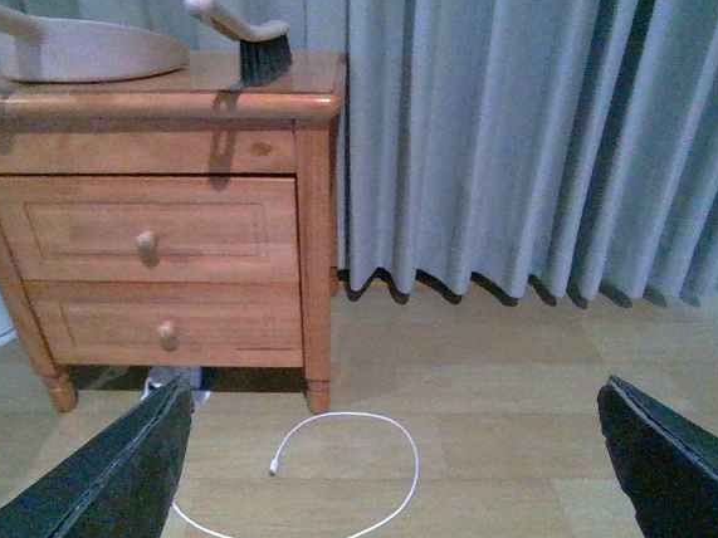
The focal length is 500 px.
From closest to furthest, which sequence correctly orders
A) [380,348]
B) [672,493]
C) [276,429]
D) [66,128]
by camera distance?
1. [672,493]
2. [66,128]
3. [276,429]
4. [380,348]

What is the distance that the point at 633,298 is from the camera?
1170mm

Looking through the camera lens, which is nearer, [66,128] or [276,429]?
[66,128]

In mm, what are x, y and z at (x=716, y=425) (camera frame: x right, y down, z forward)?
(598, 263, 833)

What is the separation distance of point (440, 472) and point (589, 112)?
66.2 cm

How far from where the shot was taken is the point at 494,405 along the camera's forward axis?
2.877 feet

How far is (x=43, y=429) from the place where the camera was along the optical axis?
2.661 feet

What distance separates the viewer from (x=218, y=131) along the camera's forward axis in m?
0.585

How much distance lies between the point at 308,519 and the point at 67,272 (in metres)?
0.471

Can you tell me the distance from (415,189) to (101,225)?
54.2cm

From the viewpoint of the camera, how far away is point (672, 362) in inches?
38.15

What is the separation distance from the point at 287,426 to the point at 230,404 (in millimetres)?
118

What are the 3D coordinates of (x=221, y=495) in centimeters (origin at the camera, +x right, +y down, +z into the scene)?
(-19.7, 32.6, 70.4)

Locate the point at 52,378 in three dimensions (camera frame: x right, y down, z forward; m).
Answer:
(-0.480, 0.172, 0.765)

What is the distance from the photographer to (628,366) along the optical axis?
961 millimetres

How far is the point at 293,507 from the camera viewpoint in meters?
0.689

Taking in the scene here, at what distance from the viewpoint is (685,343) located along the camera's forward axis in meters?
1.015

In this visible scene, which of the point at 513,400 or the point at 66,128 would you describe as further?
the point at 513,400

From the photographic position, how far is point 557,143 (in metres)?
0.918

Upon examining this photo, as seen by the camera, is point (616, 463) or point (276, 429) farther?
point (276, 429)

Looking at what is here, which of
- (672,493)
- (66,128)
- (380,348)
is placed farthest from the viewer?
(380,348)

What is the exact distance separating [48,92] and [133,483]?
2.054 feet

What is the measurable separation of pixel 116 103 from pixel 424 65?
1.675 ft
